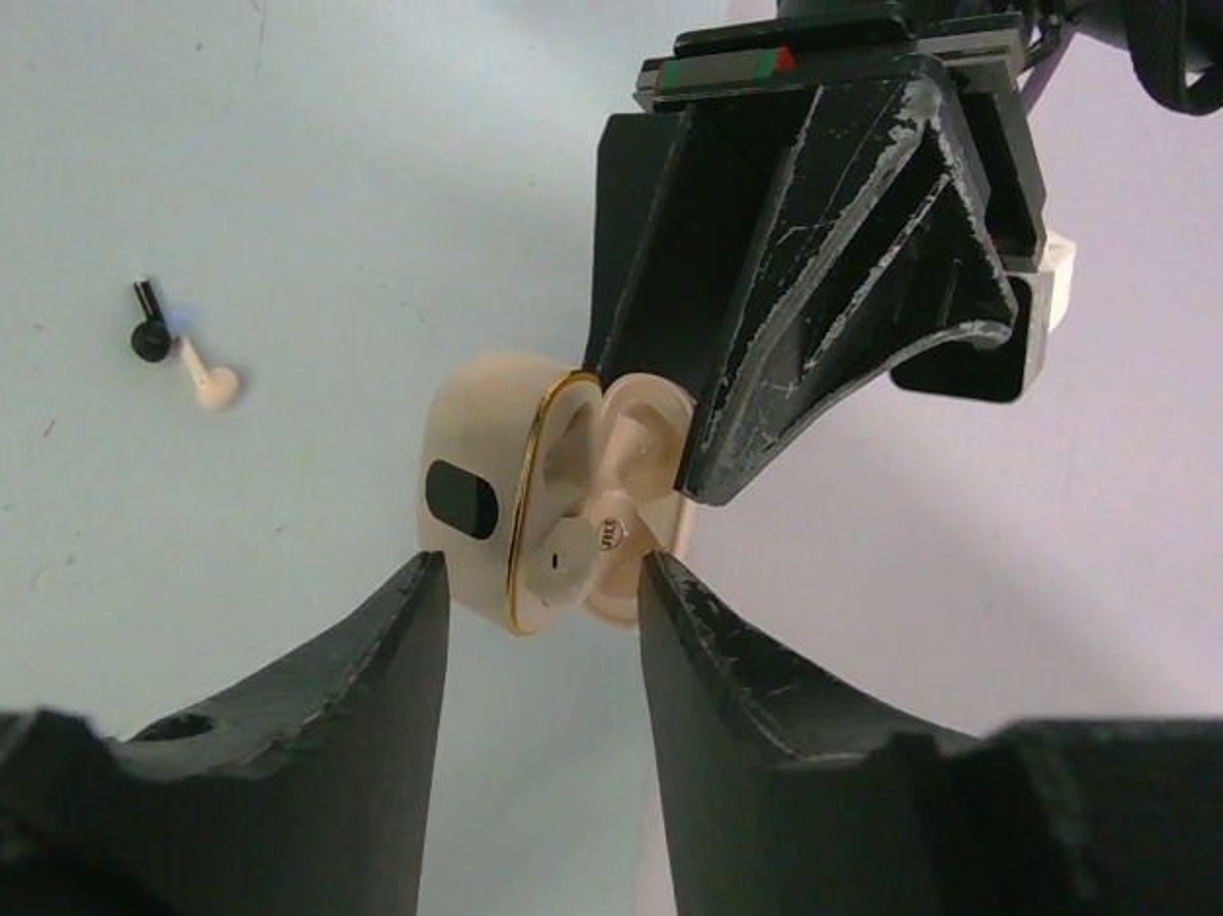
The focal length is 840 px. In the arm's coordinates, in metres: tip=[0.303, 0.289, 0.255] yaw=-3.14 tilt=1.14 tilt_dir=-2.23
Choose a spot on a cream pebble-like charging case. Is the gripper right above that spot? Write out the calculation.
Cream pebble-like charging case: at (553, 502)
Where the gripper would land: (519, 565)
Gap right in the image ~ 0.005 m
Gap up in the image ~ 0.012 m
Image right, in the arm's axes = (cos(yaw), sin(yaw)) = (cos(-3.14), sin(-3.14)) = (-1.000, -0.002)
Image up, in the arm's axes = (-sin(yaw), cos(yaw)) = (0.002, -1.000)
Move = gap right * image right + gap up * image up = 0.005 * (-1.000, -0.002) + 0.012 * (0.002, -1.000) = (-0.005, -0.012) m
Target = tip + move = (0.303, 0.289) + (-0.005, -0.012) = (0.298, 0.277) m
Length of the move = sqrt((-0.005)**2 + (-0.012)**2) = 0.013 m
Lined up (within 0.02 m)? 0.013 < 0.02, so yes
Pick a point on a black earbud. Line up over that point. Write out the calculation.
Black earbud: at (151, 336)
Where the gripper would land: (519, 565)
Gap right in the image ~ 0.048 m (as if seen from straight overhead; perspective puts the point's pixel left of the landing spot)
Gap up in the image ~ 0.054 m
Image right, in the arm's axes = (cos(yaw), sin(yaw)) = (cos(-3.14), sin(-3.14)) = (-1.000, -0.002)
Image up, in the arm's axes = (-sin(yaw), cos(yaw)) = (0.002, -1.000)
Move = gap right * image right + gap up * image up = 0.048 * (-1.000, -0.002) + 0.054 * (0.002, -1.000) = (-0.048, -0.054) m
Target = tip + move = (0.303, 0.289) + (-0.048, -0.054) = (0.255, 0.235) m
Length of the move = sqrt((-0.048)**2 + (-0.054)**2) = 0.072 m
Lined up before the move (within 0.02 m)? 0.072 >= 0.02, so no
